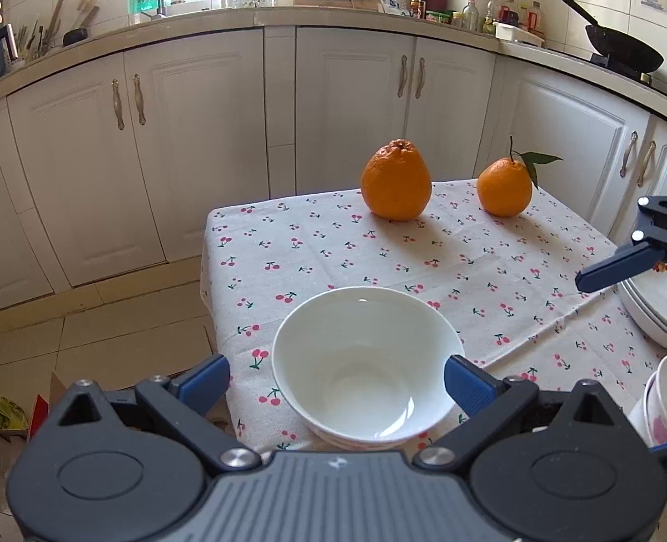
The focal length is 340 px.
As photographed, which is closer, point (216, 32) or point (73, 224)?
point (216, 32)

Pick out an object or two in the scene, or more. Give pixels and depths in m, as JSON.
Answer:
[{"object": "tiled floor", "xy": [91, 336], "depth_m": 0.906}, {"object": "desk", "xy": [432, 263], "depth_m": 0.337}]

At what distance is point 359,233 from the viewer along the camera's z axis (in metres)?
0.370

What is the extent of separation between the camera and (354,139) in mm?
1028

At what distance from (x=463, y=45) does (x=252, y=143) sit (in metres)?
0.786

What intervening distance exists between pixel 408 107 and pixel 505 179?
0.754 metres

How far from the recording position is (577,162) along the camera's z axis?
0.820m

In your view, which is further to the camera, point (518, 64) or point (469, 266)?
point (518, 64)

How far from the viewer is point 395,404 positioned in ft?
0.695

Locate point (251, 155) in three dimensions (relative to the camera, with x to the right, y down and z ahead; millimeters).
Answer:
(-240, -339, 936)

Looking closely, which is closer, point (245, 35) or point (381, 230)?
point (381, 230)

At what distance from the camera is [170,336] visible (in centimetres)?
94.8

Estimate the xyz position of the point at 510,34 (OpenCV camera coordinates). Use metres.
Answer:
(0.675, -0.916, 0.932)

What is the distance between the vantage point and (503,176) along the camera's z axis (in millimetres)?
391

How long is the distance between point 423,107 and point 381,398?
3.529ft

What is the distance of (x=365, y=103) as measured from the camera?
95.9 centimetres

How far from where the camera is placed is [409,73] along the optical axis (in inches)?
36.85

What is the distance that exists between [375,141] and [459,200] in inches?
27.02
